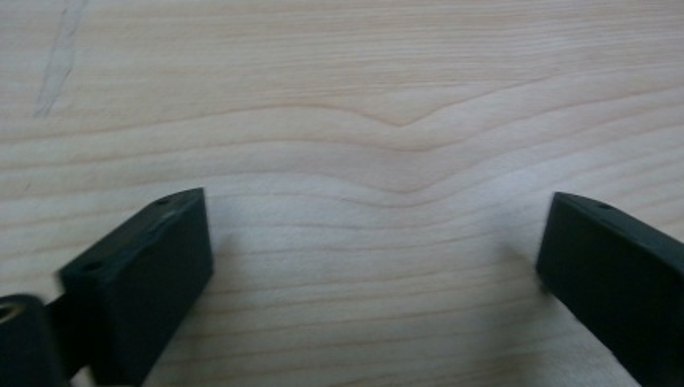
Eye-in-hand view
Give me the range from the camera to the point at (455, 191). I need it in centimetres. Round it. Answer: 11 cm
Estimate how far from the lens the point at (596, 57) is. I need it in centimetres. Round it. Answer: 13 cm
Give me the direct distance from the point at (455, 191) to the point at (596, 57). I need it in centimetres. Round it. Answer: 8 cm
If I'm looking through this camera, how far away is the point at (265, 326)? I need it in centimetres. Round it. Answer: 9 cm
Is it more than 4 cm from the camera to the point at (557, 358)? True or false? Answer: true
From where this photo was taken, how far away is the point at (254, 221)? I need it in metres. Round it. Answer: 0.10 m
